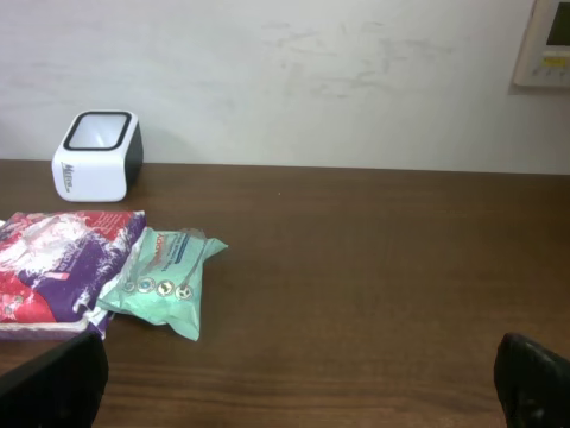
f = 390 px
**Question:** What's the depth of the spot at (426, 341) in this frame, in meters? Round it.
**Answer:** 0.31 meters.

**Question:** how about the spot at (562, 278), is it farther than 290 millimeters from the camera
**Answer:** Yep.

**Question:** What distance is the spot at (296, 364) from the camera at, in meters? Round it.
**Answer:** 0.29 meters.

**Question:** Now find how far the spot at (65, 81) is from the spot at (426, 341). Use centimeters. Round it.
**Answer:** 59 centimeters.

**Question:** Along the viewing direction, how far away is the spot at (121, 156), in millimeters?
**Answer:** 492 millimeters.

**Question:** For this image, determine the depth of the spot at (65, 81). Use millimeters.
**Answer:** 573 millimeters.

